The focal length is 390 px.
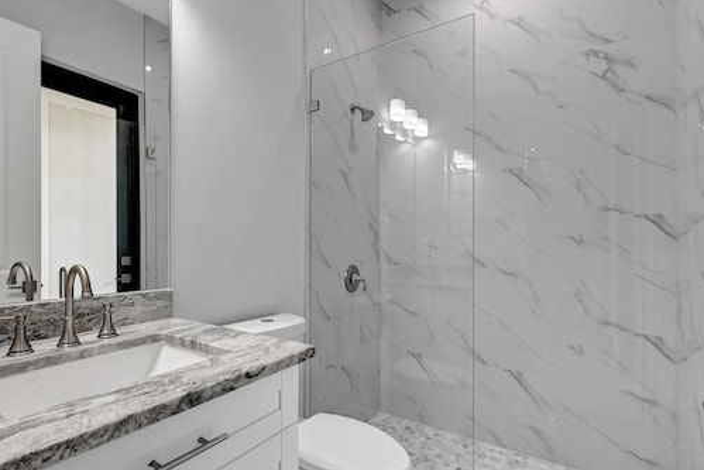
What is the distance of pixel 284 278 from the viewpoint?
1828 millimetres

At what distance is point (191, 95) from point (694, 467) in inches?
91.7

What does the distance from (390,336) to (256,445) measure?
1275mm

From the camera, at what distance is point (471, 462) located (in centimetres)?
169

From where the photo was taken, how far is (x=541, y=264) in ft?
6.97

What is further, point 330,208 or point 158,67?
point 330,208

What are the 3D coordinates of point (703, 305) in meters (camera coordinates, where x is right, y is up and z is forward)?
(1.18, -0.25, 1.43)

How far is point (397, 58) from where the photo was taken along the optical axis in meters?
1.92

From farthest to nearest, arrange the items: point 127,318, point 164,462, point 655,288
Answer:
point 655,288
point 127,318
point 164,462

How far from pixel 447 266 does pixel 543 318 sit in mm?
666

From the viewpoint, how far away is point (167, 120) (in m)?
1.29

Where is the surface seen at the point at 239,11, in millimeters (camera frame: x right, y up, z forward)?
(-477, 923, 1614)

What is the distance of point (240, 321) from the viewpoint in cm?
156

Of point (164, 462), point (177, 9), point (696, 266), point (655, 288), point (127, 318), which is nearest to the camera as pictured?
point (164, 462)

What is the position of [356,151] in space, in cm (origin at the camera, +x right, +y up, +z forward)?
(1, 43, 205)

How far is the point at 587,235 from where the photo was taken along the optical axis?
6.70 feet

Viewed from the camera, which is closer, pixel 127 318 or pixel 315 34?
pixel 127 318

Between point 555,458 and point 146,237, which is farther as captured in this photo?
point 555,458

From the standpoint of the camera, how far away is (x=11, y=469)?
1.39 ft

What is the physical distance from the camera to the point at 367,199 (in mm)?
2049

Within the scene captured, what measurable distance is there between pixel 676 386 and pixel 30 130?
263cm

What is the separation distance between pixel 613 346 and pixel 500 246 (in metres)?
0.69

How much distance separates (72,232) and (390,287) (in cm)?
141
